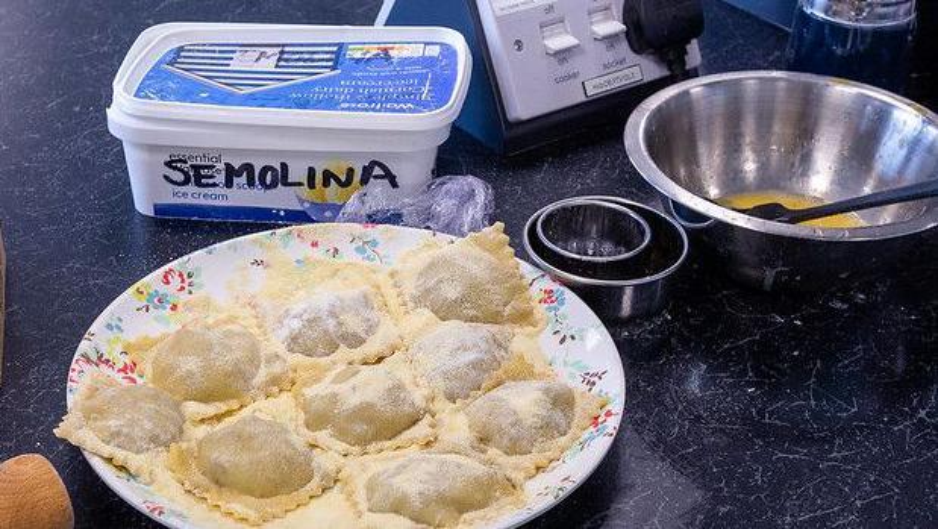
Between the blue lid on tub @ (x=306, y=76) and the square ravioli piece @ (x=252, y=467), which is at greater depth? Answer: The blue lid on tub is deeper.
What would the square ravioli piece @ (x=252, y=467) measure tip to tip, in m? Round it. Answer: It comes to about 0.08 metres.
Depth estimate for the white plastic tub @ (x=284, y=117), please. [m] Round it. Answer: 1.01 metres, roughly.
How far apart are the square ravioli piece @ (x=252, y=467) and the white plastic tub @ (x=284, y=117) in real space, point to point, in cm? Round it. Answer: Estimated: 24 centimetres.
